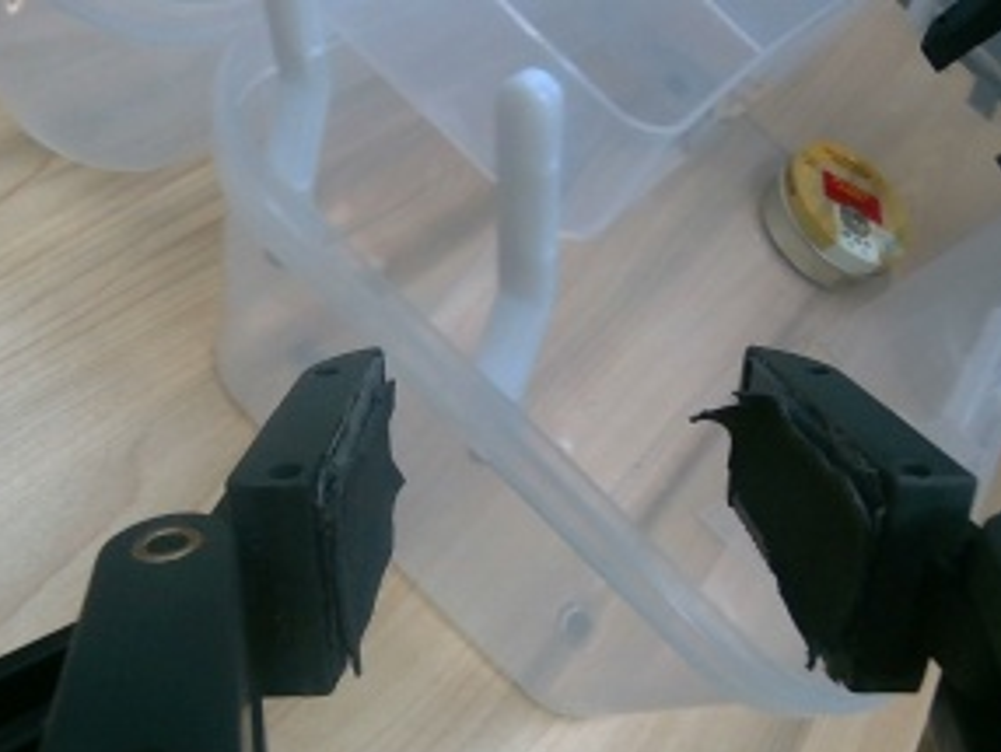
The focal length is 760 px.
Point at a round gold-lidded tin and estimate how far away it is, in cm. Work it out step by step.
Position in the image: (834, 218)
Edges: (787, 169), (886, 268)
Apparent size = √((886 - 787)² + (268 - 169)²) = 140 px
Real size ≈ 6.3 cm
Distance = focal length · real size / apparent size = 760 · 6.3 / 140 = 34.2 cm
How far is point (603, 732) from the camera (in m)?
0.232
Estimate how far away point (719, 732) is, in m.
0.247
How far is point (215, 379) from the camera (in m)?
0.230
